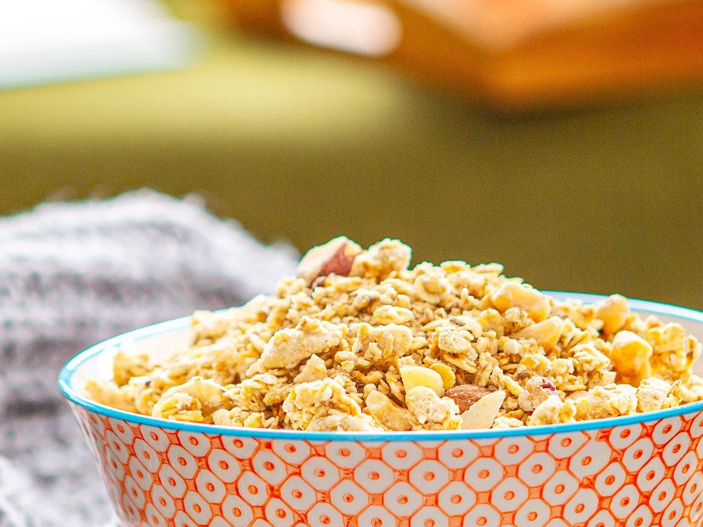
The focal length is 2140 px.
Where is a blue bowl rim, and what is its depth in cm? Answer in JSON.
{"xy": [430, 436], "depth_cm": 42.1}
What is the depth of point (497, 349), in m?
0.461
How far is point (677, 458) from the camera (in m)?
0.441
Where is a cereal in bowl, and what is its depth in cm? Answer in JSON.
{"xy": [409, 353], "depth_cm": 45.6}
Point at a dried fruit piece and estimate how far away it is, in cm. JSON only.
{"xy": [329, 259], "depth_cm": 48.9}
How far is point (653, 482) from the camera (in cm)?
44.0
